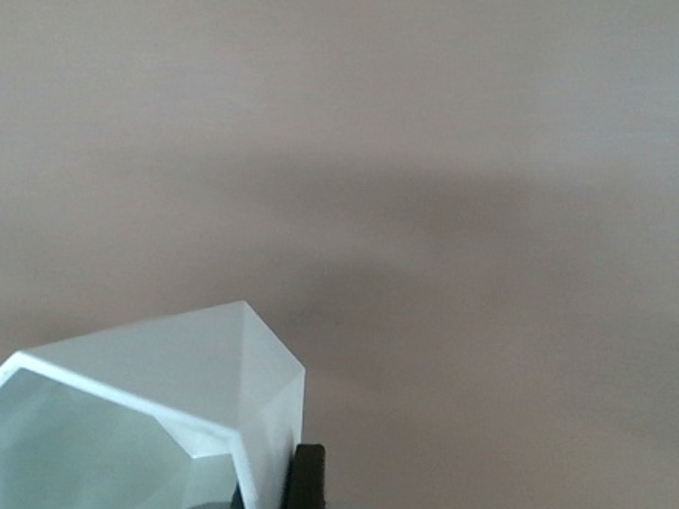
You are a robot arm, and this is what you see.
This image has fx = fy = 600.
Q1. How far does the spot at pixel x=389, y=175 lie from the point of view of this shot? No need to be exact. Use a full sentence.
A1. The camera sees the spot at pixel x=389, y=175 at a depth of 38 cm.

Q2. Can you tell how far the spot at pixel x=11, y=264 is from the camera? No need to be exact. Use a full sentence.
A2. Measured from the camera, the spot at pixel x=11, y=264 is 53 cm away.

Q3. Depth of the spot at pixel x=540, y=270 minus depth of the spot at pixel x=45, y=420? No need to be exact. Use a full sentence.
A3. The front-to-back separation from the spot at pixel x=45, y=420 back to the spot at pixel x=540, y=270 is 20 cm.

Q4. Please determine how far apart the spot at pixel x=540, y=270 and the spot at pixel x=619, y=497 are. No need to be exact. Use a full sentence.
A4. The segment joining the spot at pixel x=540, y=270 and the spot at pixel x=619, y=497 has a length of 14 cm.

Q5. Which has the larger depth value, the spot at pixel x=283, y=43 or the spot at pixel x=676, y=380? Use a full sentence.
A5. Looking at the spot at pixel x=283, y=43 and the spot at pixel x=676, y=380, the one further back is the spot at pixel x=283, y=43.

Q6. Measure the straight-line distance from the spot at pixel x=283, y=43 to the spot at pixel x=11, y=264. No need to be exact. Use a full sentence.
A6. Going straight from the spot at pixel x=283, y=43 to the spot at pixel x=11, y=264 covers 33 cm.

